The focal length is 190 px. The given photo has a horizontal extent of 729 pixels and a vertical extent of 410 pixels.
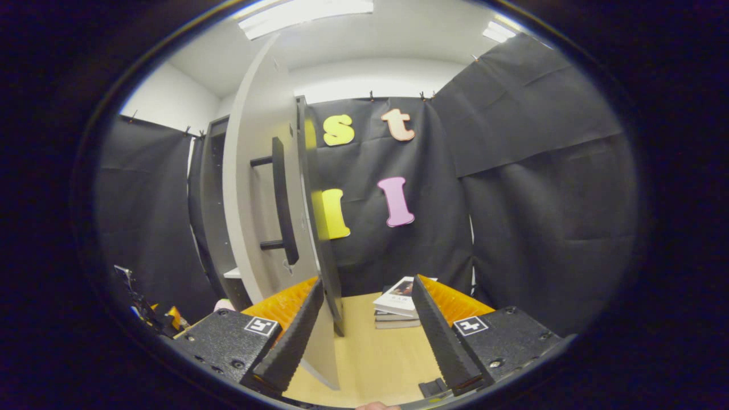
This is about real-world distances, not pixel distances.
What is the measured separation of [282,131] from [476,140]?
82.4 centimetres

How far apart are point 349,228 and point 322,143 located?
1.881 ft

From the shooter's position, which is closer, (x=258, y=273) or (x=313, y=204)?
(x=258, y=273)

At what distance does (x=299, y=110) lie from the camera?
18.33 inches

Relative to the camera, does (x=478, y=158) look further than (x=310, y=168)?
Yes

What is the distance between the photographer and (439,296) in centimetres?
10.5

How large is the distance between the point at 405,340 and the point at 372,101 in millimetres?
1423

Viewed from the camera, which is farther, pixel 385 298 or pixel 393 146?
pixel 393 146

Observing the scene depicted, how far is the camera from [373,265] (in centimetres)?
91.8

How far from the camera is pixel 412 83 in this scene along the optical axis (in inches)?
39.75

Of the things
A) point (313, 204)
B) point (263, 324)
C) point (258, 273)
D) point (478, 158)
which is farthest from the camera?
point (478, 158)

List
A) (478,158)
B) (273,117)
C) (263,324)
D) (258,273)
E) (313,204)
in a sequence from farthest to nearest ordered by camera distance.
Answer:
(478,158), (313,204), (273,117), (258,273), (263,324)

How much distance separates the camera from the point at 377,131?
0.97 meters

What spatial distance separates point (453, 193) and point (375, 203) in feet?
1.40

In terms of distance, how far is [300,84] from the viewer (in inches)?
42.22

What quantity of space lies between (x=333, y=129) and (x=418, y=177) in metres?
0.59

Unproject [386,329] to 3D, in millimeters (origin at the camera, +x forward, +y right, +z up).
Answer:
(545, 79, -515)

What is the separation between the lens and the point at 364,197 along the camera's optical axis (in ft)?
3.08

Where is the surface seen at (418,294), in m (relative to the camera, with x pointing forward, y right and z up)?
(0.123, 0.040, -0.075)

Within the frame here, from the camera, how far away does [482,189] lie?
2.468 ft

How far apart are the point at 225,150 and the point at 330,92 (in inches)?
51.09

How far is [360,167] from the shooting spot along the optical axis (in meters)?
0.96

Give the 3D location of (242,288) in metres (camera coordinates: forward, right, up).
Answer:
(0.473, -0.430, -0.315)
